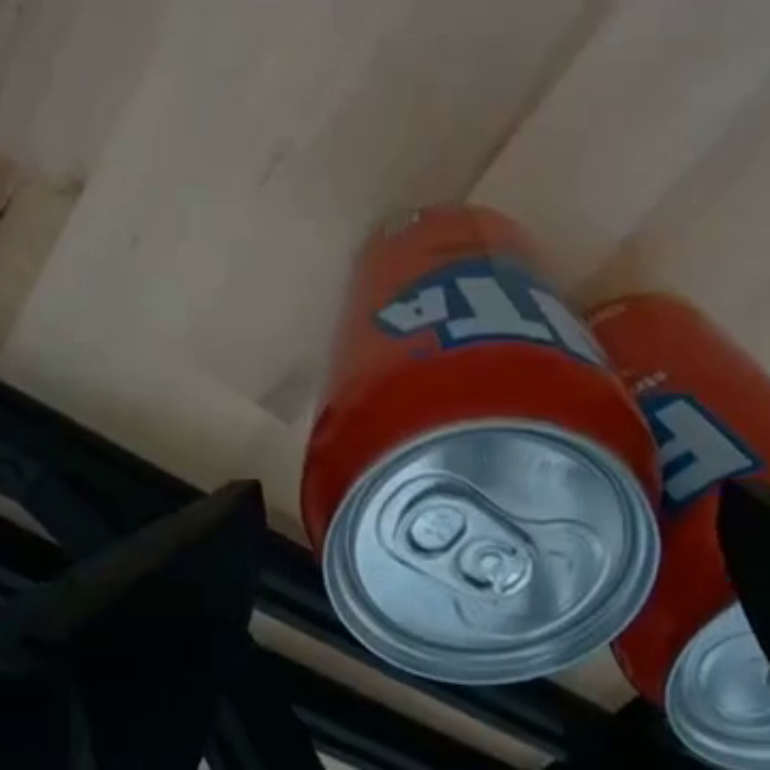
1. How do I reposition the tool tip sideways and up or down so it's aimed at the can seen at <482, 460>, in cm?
left: 0.1, up: 0.9
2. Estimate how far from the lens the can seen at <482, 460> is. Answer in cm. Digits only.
10.7
